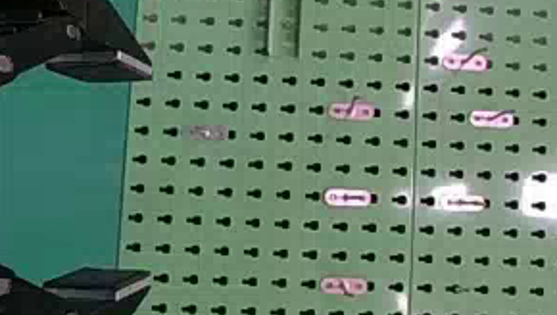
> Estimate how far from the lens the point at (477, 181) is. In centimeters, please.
Roughly 76.2 cm.
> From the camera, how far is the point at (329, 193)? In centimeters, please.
Roughly 78.1 cm from the viewpoint.
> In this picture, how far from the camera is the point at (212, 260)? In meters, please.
Roughly 0.792 m.
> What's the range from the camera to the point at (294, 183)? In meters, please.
The point at (294, 183) sits about 0.792 m away.
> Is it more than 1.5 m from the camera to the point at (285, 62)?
No
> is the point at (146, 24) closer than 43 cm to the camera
No
